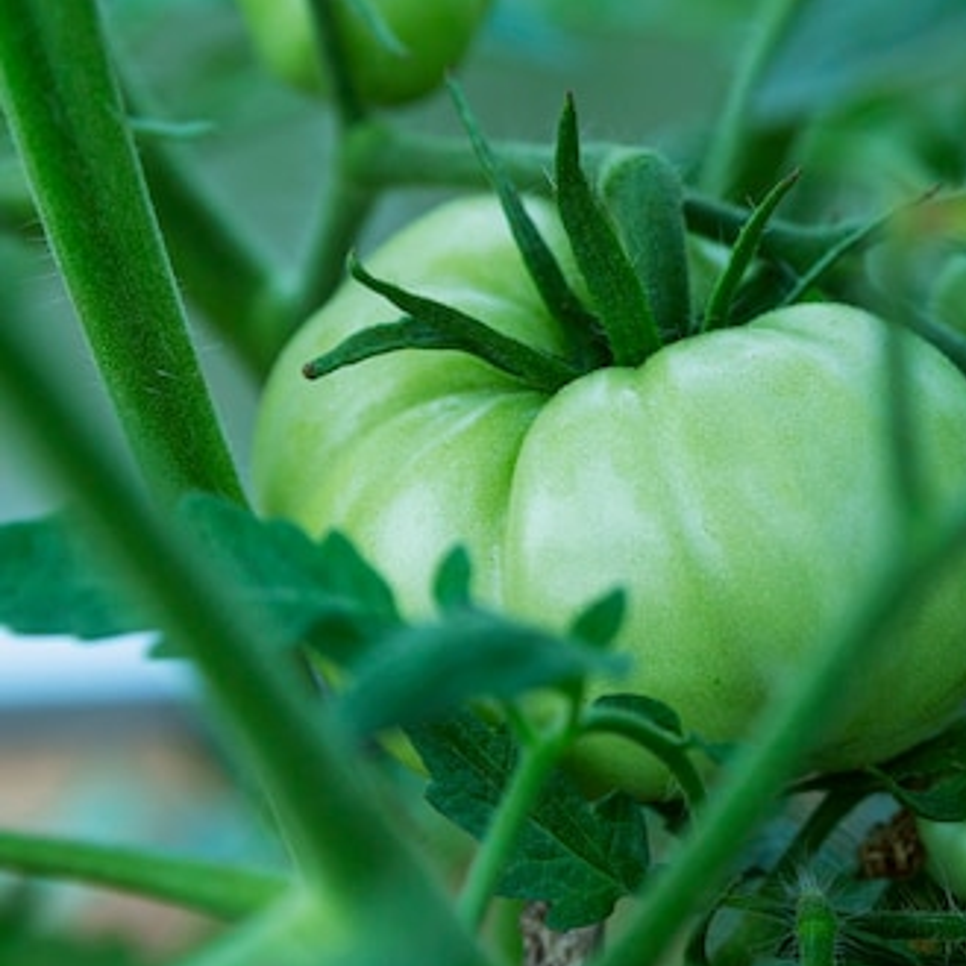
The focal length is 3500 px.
Prompt: Who's farther from the camera here, the thick green stem @ (756, 788) or the green tomato @ (656, 491)?
Response: the green tomato

Prompt: So how far away from us is the tomato calyx @ (603, 256) in this picture?
Response: 15.3 in

Prompt: What's the distance from my viewpoint to the surface at (444, 430)?
Response: 15.8 in

Prompt: What's the distance from my viewpoint to the surface at (585, 480)?
Response: 14.9 in

Prompt: What's the distance to the surface at (42, 69) from the camera position?
Response: 13.6 in

Prompt: depth of the surface at (714, 453)
Response: 14.7 in

Prompt: So how far is the green tomato @ (656, 491) from the tomato calyx @ (603, 256)?
Response: 1.2 in

